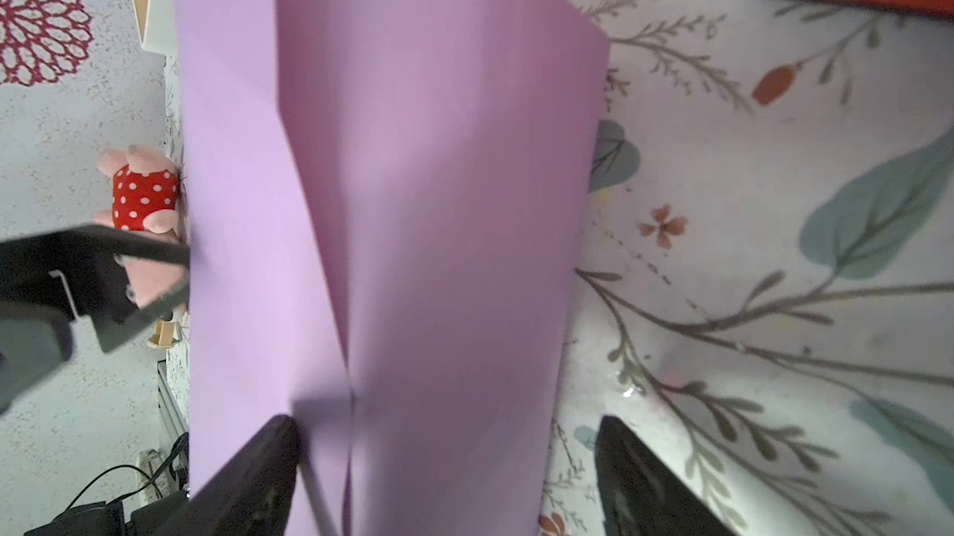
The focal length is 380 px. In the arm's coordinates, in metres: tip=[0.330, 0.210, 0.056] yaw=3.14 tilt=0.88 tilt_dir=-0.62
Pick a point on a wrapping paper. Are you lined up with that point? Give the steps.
Wrapping paper: at (396, 99)
Spot straight below the gripper: (449, 440)
Offset right in the picture ≈ 0.013 m, after correcting for the viewing angle (in raw pixels, the point is left of the landing spot)
Offset up in the picture ≈ 0.070 m
Picture right, in the arm's axes = (cos(yaw), sin(yaw)) = (cos(3.14), sin(3.14)) = (-1.000, 0.002)
Picture up, in the arm's axes = (-sin(yaw), cos(yaw)) = (-0.002, -1.000)
Move = offset right × picture right + offset up × picture up = 0.013 × (-1.000, 0.002) + 0.070 × (-0.002, -1.000) = (-0.013, -0.070) m
Goal = tip + move = (0.330, 0.210) + (-0.013, -0.070) = (0.317, 0.140) m
Distance to move = √((-0.013)² + (-0.070)²) = 0.071 m
Lined up (within 0.02 m)? 0.071 ≥ 0.02, so no
